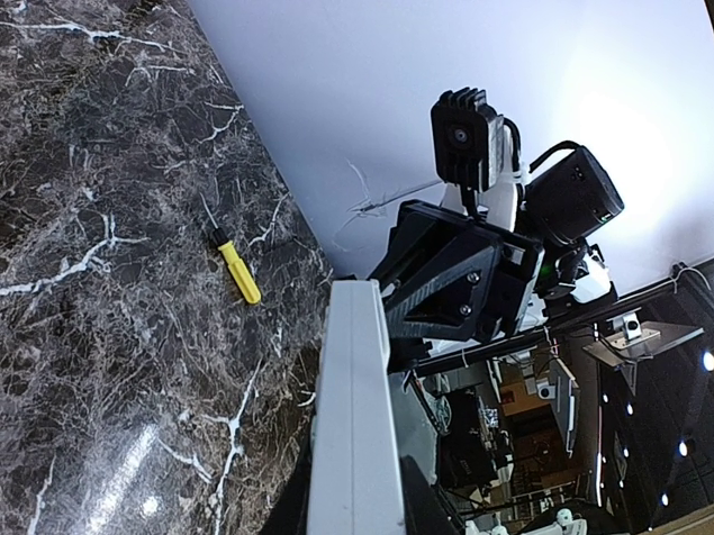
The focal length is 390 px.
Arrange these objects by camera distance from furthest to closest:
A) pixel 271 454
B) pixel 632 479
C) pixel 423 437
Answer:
pixel 632 479 > pixel 423 437 > pixel 271 454

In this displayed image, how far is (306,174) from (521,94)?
42.7cm

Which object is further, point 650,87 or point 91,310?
point 650,87

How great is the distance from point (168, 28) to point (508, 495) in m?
4.897

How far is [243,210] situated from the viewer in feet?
1.691

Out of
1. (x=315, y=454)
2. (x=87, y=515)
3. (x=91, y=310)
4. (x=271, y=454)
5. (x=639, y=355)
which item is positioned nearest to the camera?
(x=315, y=454)

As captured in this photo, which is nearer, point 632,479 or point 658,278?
point 658,278

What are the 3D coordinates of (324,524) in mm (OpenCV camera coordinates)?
(-6, 49, 62)

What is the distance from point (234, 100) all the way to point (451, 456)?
140.47 inches

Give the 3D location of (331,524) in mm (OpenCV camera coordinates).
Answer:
(-5, 49, 62)

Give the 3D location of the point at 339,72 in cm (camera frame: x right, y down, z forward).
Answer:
(-3.0, -34.5, 62.3)

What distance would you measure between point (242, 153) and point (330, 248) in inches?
11.78

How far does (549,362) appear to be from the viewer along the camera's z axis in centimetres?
90.8

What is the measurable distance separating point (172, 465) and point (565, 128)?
76.1 centimetres

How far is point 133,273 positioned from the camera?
308 mm

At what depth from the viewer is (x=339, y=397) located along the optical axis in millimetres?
100

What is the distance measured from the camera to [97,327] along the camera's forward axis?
0.256m

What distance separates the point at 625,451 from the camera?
4.165 m

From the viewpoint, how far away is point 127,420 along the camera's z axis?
252 mm

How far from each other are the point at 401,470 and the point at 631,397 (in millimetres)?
6183

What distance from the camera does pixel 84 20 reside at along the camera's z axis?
298 mm

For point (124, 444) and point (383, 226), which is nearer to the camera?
point (124, 444)

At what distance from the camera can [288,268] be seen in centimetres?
58.1
